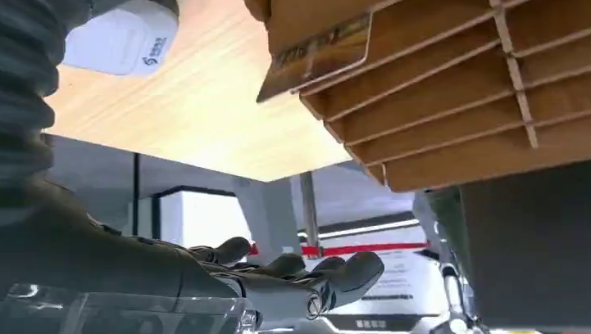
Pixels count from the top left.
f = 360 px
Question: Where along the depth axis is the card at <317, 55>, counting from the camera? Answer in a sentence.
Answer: Its depth is about 15.8 centimetres.

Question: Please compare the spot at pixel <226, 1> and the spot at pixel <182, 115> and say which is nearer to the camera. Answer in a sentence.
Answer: That would be the spot at pixel <226, 1>.

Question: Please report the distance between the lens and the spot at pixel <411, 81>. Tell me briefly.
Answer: Roughly 18.7 centimetres.

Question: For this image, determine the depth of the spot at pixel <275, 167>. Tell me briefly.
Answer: 65.7 centimetres or so.

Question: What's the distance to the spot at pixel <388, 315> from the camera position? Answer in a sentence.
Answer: It's about 691.6 centimetres away.

